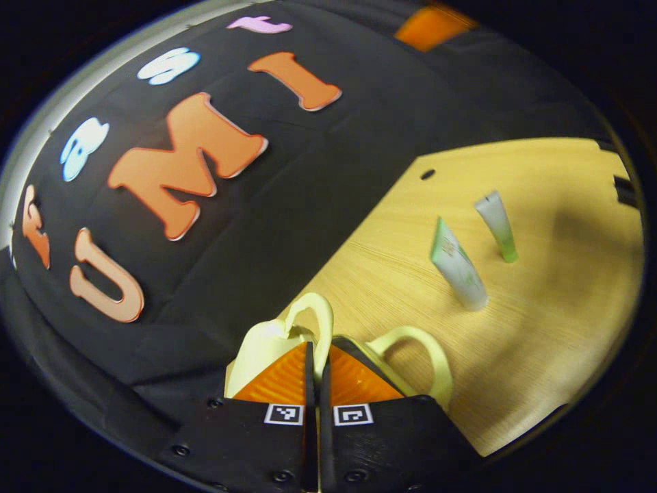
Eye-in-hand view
1. For this image, determine the depth of pixel (408,239).
A) 31.6 cm
B) 19.9 cm
C) 50.1 cm
C)
2. distance from pixel (288,246) to pixel (376,135)?
A) 103.2 cm
B) 50.1 cm
B)
3. From where this photo was taken, how far away is pixel (447,273)?
A) 8.7 cm
B) 13.0 cm
C) 19.6 cm
C)
4. If you measured straight from pixel (408,239) to pixel (284,200) with a ruler, what would you get?
A) 23.2 cm
B) 36.0 cm
C) 15.0 cm
B)
5. Work out how far pixel (359,98) is from the camera's viewpoint.
A) 53.0 cm
B) 24.8 cm
A)
6. How far off is pixel (284,200) from whoever took this picture?
A) 61.0 cm
B) 123.2 cm
A)
7. Depth estimate for pixel (260,88), please.
A) 11.4 cm
B) 22.8 cm
C) 45.8 cm
D) 5.7 cm
C)
8. What is the depth value of pixel (376,135)?
A) 35.2 cm
B) 19.9 cm
C) 62.2 cm
C)
